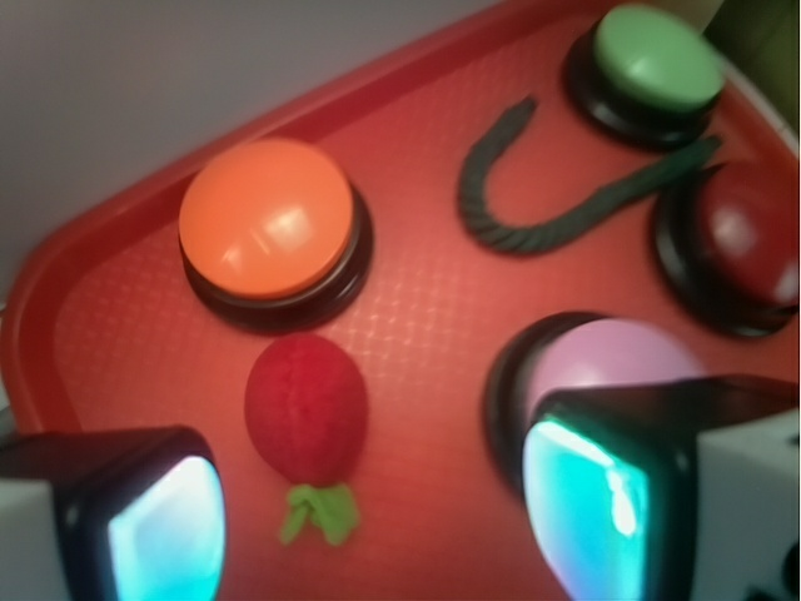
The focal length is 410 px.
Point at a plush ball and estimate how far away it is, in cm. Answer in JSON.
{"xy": [307, 408], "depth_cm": 13.5}
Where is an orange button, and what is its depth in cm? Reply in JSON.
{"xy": [265, 233], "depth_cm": 15.6}
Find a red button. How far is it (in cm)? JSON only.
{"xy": [741, 239], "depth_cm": 16.5}
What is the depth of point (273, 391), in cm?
13.7
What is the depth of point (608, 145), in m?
0.210
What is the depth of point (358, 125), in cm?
21.1
